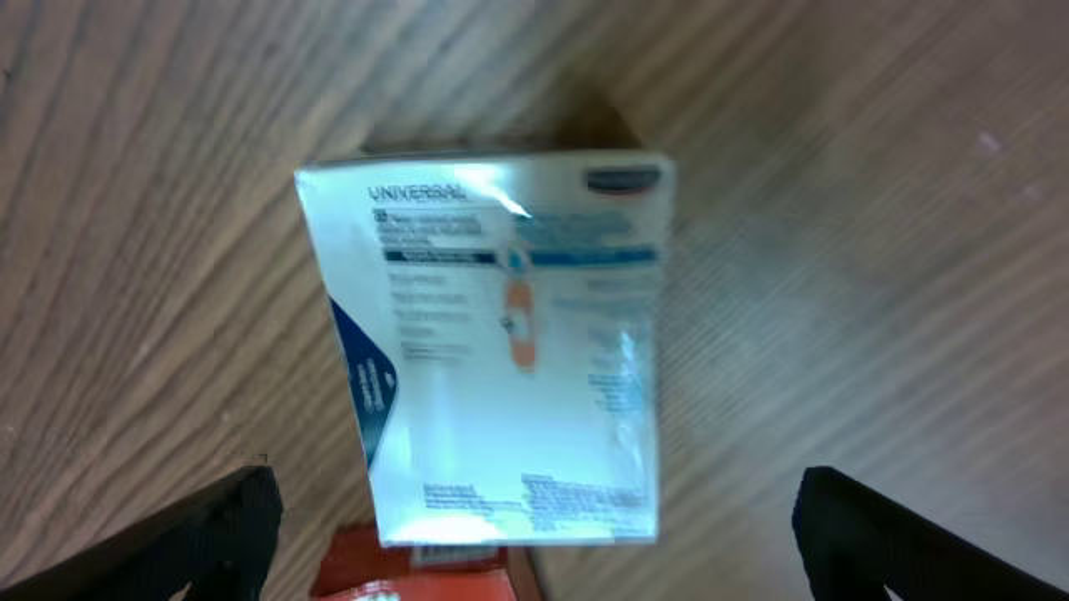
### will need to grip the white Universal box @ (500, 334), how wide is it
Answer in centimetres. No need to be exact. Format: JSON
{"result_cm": 8}

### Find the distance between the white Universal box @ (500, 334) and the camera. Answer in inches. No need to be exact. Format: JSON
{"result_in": 5}

